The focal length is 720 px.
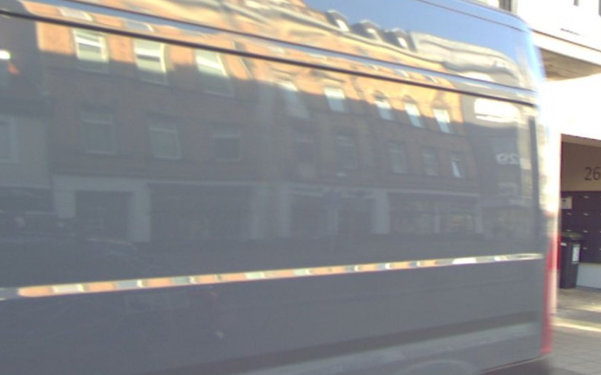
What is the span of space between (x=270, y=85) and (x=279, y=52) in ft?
0.38

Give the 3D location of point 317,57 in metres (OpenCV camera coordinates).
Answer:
(0.06, -0.43, 2.52)

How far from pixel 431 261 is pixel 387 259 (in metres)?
0.22

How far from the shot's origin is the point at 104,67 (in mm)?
2046

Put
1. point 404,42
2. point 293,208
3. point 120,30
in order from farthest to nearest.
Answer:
point 404,42
point 293,208
point 120,30

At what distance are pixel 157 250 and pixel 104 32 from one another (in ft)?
1.97

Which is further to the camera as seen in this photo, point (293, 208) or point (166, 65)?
point (293, 208)

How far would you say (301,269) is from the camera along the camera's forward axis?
241cm

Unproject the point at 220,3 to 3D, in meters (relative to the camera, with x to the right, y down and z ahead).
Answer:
(-0.25, -0.55, 2.29)

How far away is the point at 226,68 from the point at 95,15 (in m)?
0.44

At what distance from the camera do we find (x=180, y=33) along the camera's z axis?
217cm

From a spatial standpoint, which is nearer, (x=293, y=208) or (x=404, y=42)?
(x=293, y=208)

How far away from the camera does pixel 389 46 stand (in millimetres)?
2764

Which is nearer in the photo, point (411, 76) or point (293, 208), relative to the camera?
point (293, 208)

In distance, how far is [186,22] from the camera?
220cm

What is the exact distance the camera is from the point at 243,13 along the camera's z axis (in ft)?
7.57

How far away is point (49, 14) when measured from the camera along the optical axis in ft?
6.35

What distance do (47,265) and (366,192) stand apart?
1175 mm

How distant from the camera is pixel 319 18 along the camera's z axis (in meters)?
2.57

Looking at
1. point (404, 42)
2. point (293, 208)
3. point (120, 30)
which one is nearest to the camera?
point (120, 30)

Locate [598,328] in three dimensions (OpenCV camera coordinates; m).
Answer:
(3.81, 1.74, 9.00)

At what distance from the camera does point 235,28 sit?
233cm

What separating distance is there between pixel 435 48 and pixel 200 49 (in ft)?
3.59
